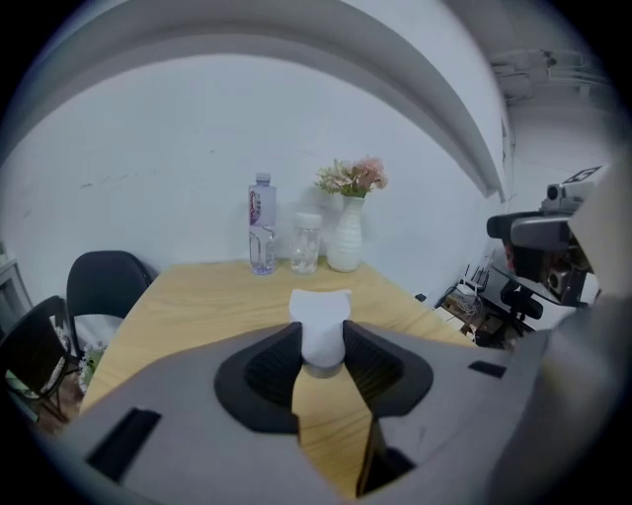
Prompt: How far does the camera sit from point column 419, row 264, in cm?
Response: 79 cm.

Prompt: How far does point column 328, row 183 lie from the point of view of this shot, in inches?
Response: The depth is 13 in.

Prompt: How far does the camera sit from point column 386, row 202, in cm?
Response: 53 cm or so.

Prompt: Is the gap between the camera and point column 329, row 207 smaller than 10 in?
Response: no

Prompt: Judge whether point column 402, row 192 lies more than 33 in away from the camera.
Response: no

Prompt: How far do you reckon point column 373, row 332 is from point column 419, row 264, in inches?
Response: Estimated: 35 in.

